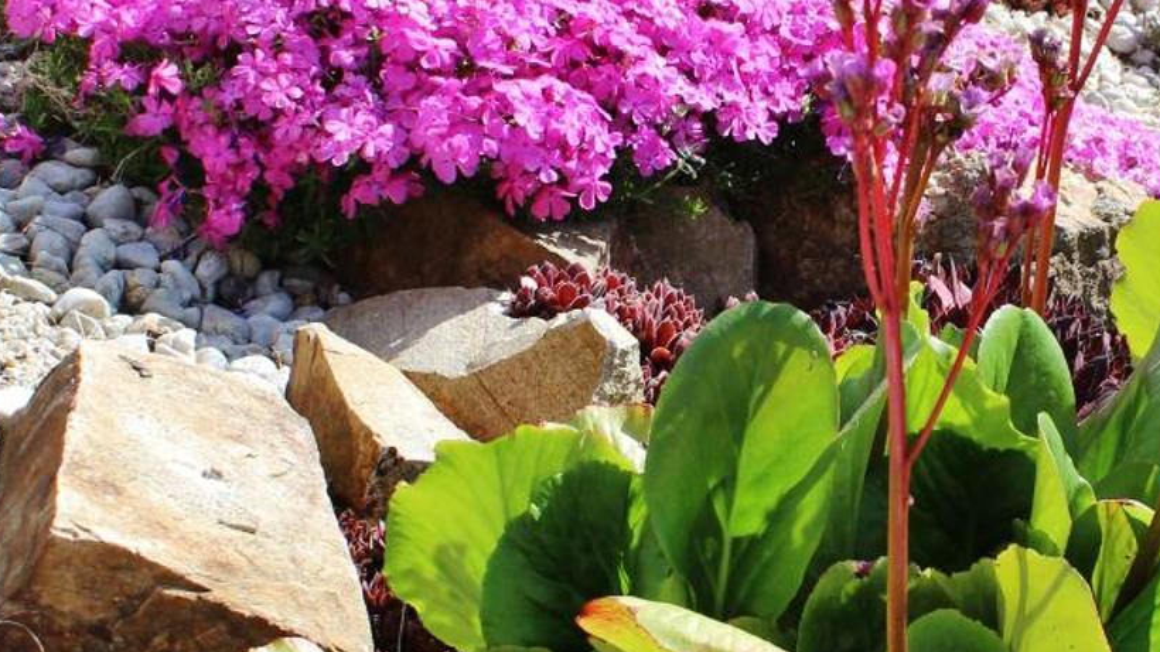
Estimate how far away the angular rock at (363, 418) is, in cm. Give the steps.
Endpoints: (294, 337), (425, 468)
True span ≈ 24.1 cm
Apparent span = sqrt((425 - 294)^2 + (468 - 337)^2) = 185 px
Focal length ≈ 2400 px
Depth = focal length * true span / apparent span = 2400 * 24.1 / 185 = 312.6 cm
